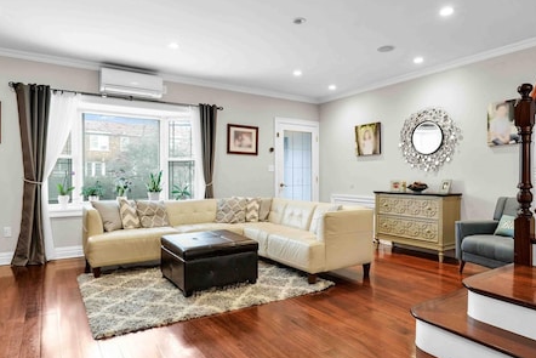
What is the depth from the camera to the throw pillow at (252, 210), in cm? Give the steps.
Edge pixels: (253, 198), (251, 222)
True size parallel to the image plane ~ 35.6 cm
Size in pixels = sqrt((253 - 251)**2 + (222 - 198)**2) = 24 px
Focal length ~ 340 px
Distance = focal length * true size / size in pixels = 340 * 35.6 / 24 = 504.3 cm
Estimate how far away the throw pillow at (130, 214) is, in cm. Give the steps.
Edge pixels: (124, 198), (130, 229)
True size parallel to the image plane ~ 39.6 cm
Size in pixels = sqrt((130 - 124)**2 + (229 - 198)**2) = 32 px
Distance = focal length * true size / size in pixels = 340 * 39.6 / 32 = 420.8 cm
